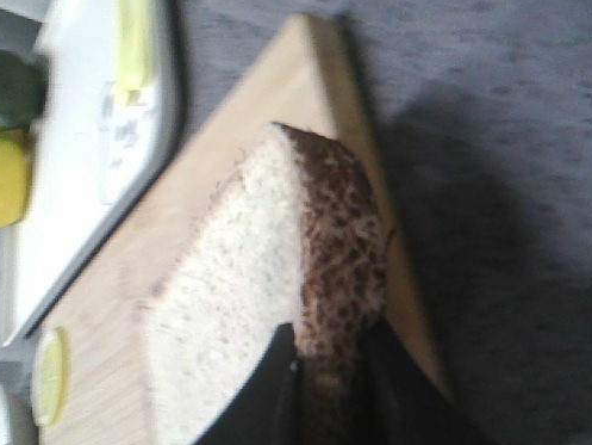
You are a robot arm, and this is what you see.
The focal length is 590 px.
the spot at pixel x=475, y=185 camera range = 14.7 centimetres
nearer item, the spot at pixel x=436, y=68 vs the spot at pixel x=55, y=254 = The spot at pixel x=436, y=68
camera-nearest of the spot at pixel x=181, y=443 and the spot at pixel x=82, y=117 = The spot at pixel x=181, y=443
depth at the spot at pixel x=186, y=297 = 19.3 centimetres
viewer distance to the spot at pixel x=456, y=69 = 15.7 centimetres
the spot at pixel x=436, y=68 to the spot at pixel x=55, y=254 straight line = 37.4 centimetres
